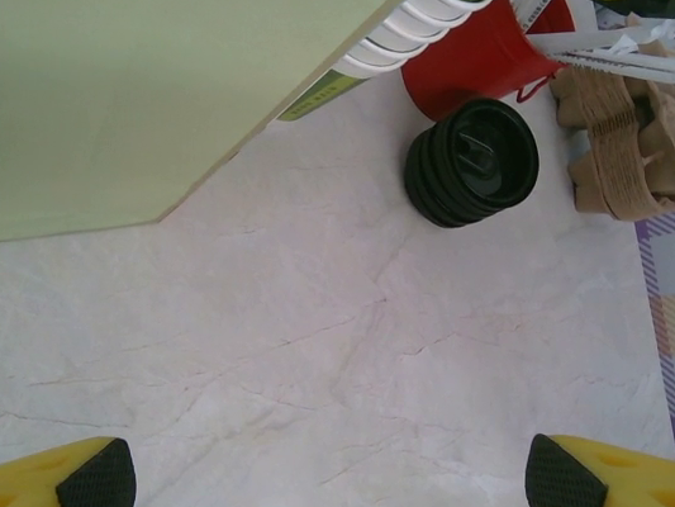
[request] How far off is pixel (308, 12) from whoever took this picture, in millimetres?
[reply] Approx. 119mm.
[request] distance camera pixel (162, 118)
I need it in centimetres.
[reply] Approx. 15.9cm.
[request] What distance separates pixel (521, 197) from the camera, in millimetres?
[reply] Approx. 403mm.
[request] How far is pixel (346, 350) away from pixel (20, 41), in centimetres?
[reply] Approx. 29.6cm.
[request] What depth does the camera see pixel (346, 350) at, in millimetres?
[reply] Approx. 367mm.
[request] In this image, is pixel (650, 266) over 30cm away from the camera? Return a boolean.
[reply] True
